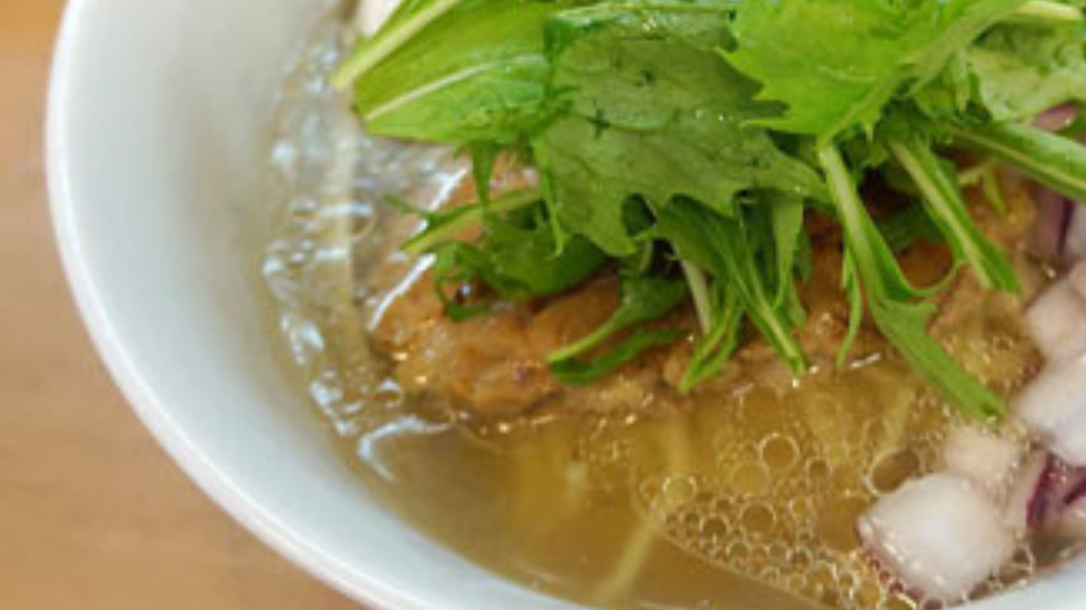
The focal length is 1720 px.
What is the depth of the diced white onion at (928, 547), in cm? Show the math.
Edges: (899, 486), (981, 590)
Actual span ≈ 1.8 cm
Span in the image = √((981 − 899)² + (590 − 486)²) = 132 px
Distance = focal length × actual span / span in the image = 1720 × 1.8 / 132 = 23.5 cm
